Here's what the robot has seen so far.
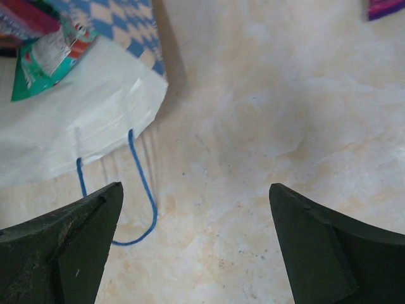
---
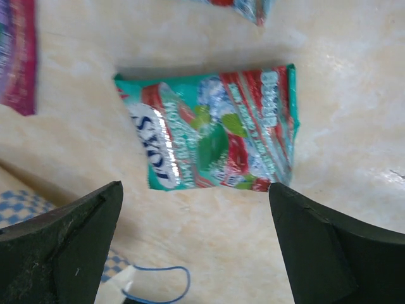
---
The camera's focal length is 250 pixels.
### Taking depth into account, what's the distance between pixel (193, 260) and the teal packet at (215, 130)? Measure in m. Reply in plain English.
The vector from pixel (193, 260) to the teal packet at (215, 130) has a length of 0.308m.

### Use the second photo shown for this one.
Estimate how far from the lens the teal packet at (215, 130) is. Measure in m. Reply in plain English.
Measured from the camera, the teal packet at (215, 130) is 0.209m away.

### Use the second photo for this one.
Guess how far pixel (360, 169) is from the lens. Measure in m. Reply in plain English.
The distance between the lens and pixel (360, 169) is 0.239m.

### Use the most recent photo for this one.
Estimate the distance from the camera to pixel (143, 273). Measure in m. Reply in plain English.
Pixel (143, 273) has a depth from the camera of 0.517m.

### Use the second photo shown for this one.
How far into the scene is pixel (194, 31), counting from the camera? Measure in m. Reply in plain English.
By my estimate, pixel (194, 31) is 0.188m from the camera.

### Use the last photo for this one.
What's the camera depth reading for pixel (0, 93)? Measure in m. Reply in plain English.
Pixel (0, 93) sits 0.237m from the camera.

